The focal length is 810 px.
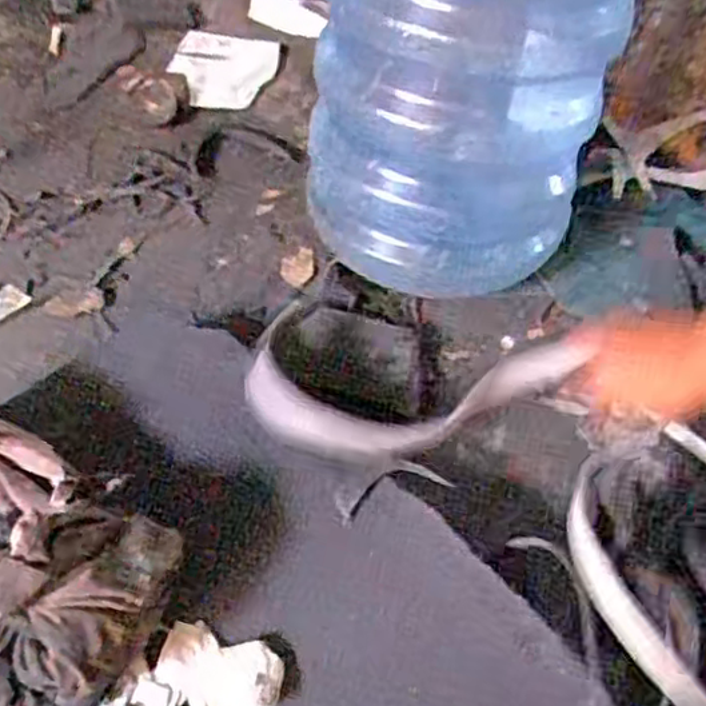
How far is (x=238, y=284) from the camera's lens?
791 mm

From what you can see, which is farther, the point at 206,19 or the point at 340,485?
the point at 206,19

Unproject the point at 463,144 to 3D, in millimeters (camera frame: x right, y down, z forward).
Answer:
(86, -164, 665)

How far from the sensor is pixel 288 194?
0.90 m

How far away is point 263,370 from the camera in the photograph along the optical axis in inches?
25.88

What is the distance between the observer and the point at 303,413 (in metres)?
0.63

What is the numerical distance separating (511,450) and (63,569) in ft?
1.28

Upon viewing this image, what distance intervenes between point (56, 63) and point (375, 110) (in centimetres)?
56.4

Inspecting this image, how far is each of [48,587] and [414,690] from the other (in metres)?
0.25

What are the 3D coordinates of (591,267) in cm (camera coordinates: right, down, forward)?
(23.7, -8.4, 84.5)

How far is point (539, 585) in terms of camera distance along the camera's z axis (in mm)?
568

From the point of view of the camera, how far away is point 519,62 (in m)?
0.61

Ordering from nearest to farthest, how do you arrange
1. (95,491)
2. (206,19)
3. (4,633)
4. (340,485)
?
1. (4,633)
2. (95,491)
3. (340,485)
4. (206,19)

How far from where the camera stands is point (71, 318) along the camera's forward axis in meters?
0.73

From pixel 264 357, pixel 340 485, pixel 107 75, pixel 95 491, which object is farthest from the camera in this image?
pixel 107 75

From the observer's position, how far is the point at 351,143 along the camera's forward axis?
716mm

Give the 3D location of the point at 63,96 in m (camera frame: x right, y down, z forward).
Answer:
(-0.358, -0.315, 0.995)

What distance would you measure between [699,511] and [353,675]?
1.086ft

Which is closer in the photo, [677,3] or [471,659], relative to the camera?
[471,659]

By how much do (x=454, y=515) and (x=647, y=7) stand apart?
0.60 meters

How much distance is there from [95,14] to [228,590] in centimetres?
88.1

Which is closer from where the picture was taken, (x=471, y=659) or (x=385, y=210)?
(x=471, y=659)

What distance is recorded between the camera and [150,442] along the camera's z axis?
0.60 meters
